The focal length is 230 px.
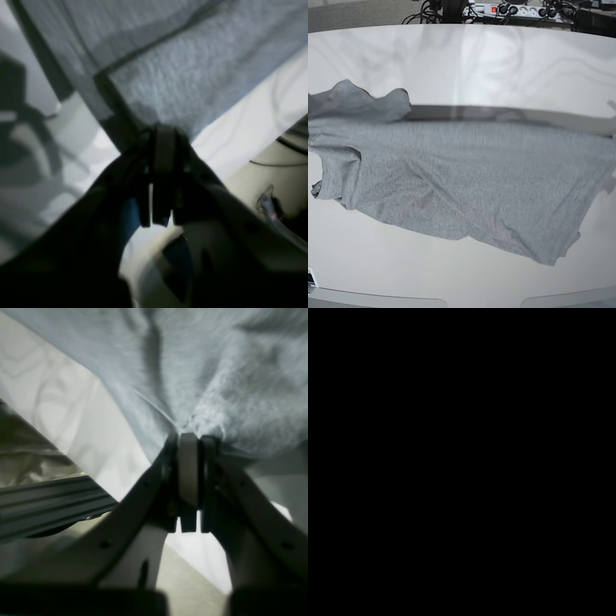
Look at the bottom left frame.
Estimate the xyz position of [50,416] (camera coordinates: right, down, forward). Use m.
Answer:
(-0.175, -0.079, 0.439)

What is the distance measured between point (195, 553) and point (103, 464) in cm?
18.9

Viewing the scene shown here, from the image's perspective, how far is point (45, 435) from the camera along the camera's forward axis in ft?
1.478

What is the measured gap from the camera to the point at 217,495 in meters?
0.087

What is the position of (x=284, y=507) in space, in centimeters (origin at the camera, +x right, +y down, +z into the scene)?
(12.3, 4.3, 20.4)

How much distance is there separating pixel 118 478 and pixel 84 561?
0.980 feet

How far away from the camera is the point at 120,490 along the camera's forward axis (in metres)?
0.350

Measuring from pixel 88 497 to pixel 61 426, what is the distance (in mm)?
128

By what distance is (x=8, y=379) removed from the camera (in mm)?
509

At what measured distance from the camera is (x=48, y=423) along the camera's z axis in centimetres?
44.2

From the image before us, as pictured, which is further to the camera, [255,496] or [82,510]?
[82,510]

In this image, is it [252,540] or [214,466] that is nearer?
[252,540]

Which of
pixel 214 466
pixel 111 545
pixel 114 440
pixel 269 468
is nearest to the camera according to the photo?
pixel 111 545

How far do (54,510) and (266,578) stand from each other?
403 millimetres

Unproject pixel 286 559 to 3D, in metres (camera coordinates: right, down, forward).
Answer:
(0.030, 0.022, 0.049)

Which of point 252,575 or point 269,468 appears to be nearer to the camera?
point 252,575

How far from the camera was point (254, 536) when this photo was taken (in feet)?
0.195

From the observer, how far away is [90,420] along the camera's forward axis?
383mm

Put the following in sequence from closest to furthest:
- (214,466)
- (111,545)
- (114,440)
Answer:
(111,545) → (214,466) → (114,440)

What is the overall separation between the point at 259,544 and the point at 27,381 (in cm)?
51.6

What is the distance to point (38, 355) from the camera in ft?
1.479

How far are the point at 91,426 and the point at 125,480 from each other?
104mm

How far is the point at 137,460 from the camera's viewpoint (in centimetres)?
33.1
